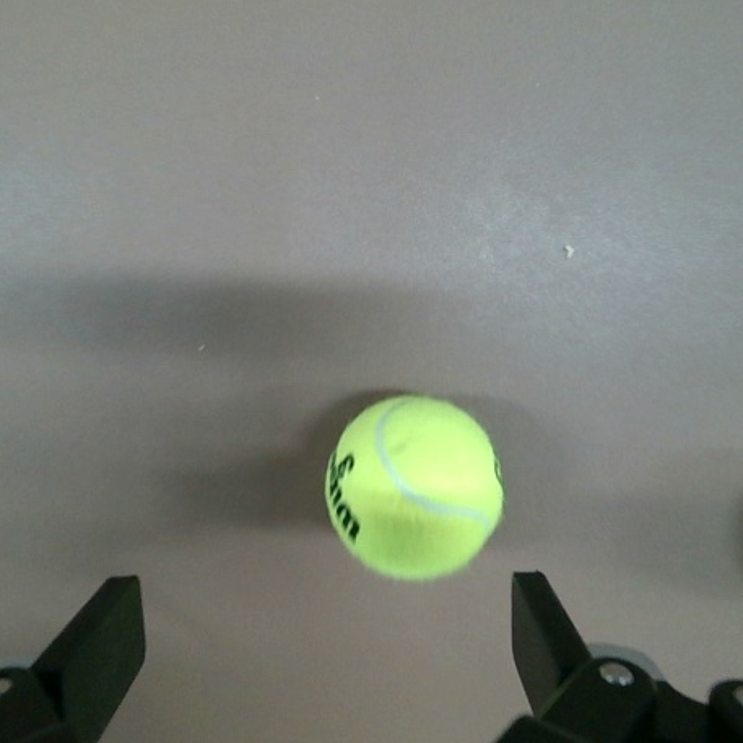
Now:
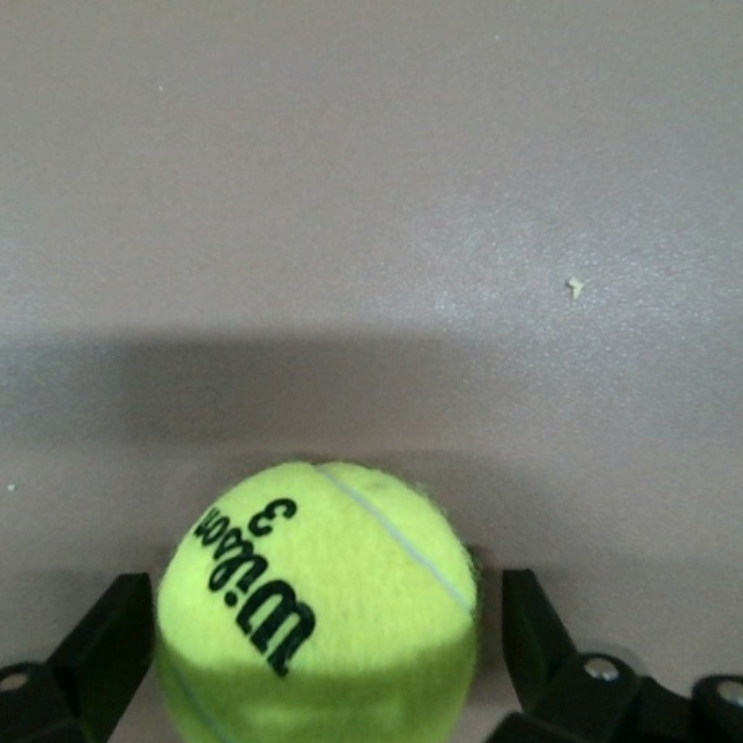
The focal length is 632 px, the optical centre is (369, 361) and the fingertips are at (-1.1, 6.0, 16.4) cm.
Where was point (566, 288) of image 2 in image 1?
[563, 251]
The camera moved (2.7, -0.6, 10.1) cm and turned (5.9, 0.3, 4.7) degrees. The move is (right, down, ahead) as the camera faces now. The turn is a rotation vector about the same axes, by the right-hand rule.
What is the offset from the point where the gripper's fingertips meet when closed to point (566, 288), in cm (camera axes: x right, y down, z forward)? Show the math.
Same point in image 1: (563, 251)
Lens distortion: small, but the point shifts too little to triangulate reliably
Depth: about 15.7 cm
Right of the camera = (x - centre x) * depth / focal length = (566 - 369) * 15.7 / 632 = 4.9 cm
Down from the camera = (y - centre y) * depth / focal length = (288 - 361) * 15.7 / 632 = -1.8 cm
Offset = (right, down, depth) - fingertips = (4.9, -1.8, 15.7) - (-1.1, 6.0, 16.4) = (6.0, -7.8, -0.7) cm
Would the fingertips close on that exact spot? no
